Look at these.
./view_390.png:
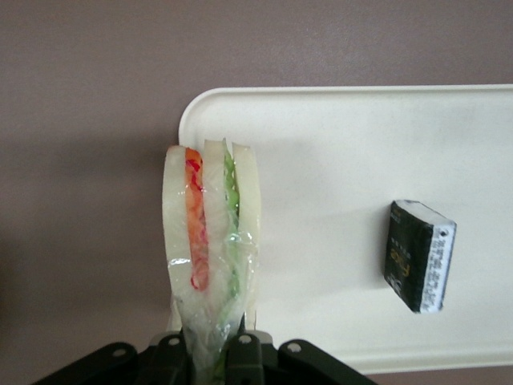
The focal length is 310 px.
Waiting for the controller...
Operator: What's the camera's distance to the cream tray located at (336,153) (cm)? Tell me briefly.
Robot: Depth: 25.6 centimetres.
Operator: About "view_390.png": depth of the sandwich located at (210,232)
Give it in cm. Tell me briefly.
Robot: 15.0 centimetres, roughly.
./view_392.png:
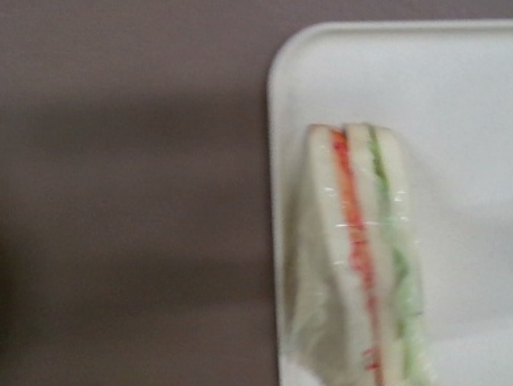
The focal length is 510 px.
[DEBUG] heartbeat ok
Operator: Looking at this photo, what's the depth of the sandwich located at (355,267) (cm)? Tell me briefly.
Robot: 24.5 centimetres or so.
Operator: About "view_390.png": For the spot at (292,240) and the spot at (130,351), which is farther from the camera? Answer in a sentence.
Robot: The spot at (292,240) is the more distant one.
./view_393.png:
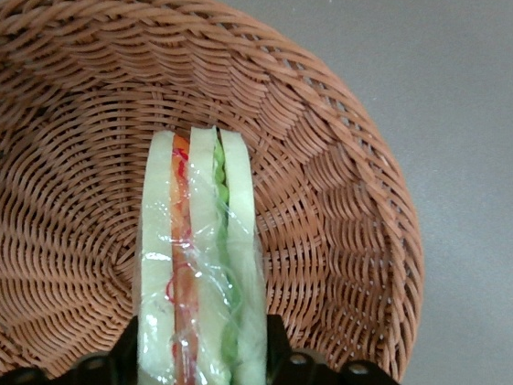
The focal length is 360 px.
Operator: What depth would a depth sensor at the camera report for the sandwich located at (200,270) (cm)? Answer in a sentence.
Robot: The depth is 13.7 centimetres.
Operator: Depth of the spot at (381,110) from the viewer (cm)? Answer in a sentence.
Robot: I'd say 21.0 centimetres.
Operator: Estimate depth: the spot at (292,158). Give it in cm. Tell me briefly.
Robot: Somewhere near 20.0 centimetres.
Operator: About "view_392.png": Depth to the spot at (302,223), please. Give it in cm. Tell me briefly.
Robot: 28.7 centimetres from the camera.
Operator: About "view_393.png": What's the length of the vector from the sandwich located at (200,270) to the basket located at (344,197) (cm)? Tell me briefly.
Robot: 8.6 centimetres or so.
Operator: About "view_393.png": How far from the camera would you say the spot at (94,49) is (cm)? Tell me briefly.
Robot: 16.9 centimetres or so.
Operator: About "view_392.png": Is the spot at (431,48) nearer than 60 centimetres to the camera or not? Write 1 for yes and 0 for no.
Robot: 1
